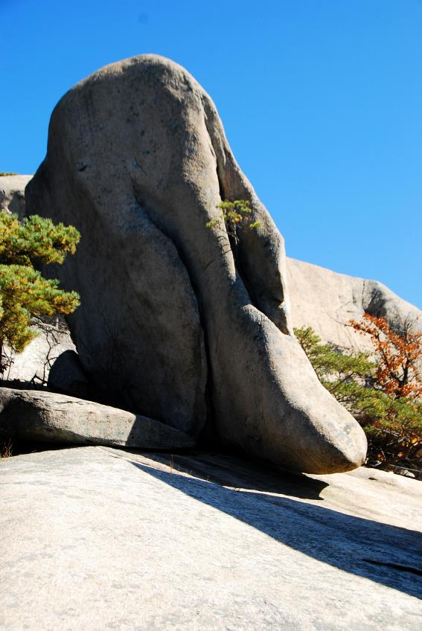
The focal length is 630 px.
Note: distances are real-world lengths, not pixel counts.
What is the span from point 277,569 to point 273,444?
4.10m

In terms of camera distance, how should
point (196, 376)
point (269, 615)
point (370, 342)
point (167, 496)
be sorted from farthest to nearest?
point (370, 342) → point (196, 376) → point (167, 496) → point (269, 615)

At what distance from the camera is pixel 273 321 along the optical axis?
342 inches

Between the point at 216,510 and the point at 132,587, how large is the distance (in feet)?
6.78

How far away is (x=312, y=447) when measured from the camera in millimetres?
7492

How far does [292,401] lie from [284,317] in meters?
1.46

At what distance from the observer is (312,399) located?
7.79 meters

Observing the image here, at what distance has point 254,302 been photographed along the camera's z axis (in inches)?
352

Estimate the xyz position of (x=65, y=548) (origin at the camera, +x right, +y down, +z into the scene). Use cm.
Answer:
(-81, 130, 352)

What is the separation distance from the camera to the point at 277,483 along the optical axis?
25.7 feet

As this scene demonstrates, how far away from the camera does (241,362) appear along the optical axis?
27.7 feet

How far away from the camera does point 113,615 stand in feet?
9.49

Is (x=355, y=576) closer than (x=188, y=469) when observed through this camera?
Yes

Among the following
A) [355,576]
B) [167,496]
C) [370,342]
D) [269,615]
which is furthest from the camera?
[370,342]

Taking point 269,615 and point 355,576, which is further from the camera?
point 355,576

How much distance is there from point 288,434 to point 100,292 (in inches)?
168

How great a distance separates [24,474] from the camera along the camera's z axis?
5309 millimetres

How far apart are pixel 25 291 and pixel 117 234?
2.62m

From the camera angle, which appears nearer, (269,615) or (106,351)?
(269,615)

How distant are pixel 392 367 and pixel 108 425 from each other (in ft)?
26.2

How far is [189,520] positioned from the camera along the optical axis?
4.66 meters

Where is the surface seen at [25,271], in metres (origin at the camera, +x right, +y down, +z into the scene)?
(-2.22, -0.52, 7.55)

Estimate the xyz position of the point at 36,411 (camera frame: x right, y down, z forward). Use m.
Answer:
(-2.04, 1.12, 7.33)
